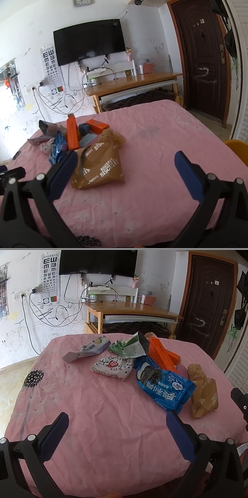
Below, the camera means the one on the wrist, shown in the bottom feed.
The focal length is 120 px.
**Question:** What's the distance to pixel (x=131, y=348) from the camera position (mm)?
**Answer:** ~192 millimeters

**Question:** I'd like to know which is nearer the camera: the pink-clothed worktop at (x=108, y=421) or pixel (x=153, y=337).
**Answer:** the pink-clothed worktop at (x=108, y=421)

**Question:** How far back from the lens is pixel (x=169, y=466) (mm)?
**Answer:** ~106 millimeters

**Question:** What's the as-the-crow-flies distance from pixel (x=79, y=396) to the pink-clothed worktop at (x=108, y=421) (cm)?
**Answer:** ~6.1 centimeters

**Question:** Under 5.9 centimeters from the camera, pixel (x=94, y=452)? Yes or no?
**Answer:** no

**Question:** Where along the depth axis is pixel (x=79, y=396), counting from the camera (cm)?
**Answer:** ~17.1 centimeters

